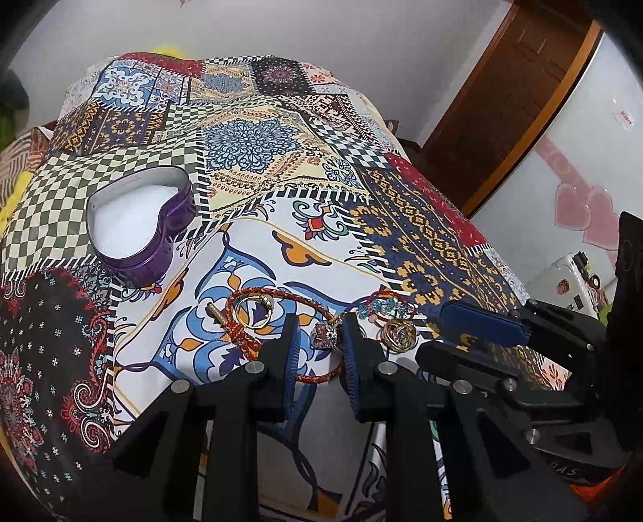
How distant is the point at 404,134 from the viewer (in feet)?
6.117

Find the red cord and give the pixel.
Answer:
(318, 376)

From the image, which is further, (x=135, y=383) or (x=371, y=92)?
(x=371, y=92)

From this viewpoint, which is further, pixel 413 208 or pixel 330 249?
pixel 413 208

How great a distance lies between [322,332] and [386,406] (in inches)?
2.67

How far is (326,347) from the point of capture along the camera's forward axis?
0.123 meters

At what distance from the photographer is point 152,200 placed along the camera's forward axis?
0.528 ft

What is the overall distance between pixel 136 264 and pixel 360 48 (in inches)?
63.47

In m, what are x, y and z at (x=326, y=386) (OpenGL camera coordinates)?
(0.002, -0.061, -0.107)

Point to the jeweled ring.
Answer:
[324,333]

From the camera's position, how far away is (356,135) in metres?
0.481

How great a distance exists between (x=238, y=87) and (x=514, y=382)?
2.273 feet

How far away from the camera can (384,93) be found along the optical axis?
143.3 centimetres

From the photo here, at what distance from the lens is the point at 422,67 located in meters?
1.275

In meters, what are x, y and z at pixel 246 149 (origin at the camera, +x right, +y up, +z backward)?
(-0.085, 0.123, -0.252)

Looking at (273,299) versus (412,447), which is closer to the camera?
(412,447)

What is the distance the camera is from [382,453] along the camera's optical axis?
81 millimetres

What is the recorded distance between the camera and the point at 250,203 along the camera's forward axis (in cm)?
18.9

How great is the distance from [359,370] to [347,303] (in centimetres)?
6.7
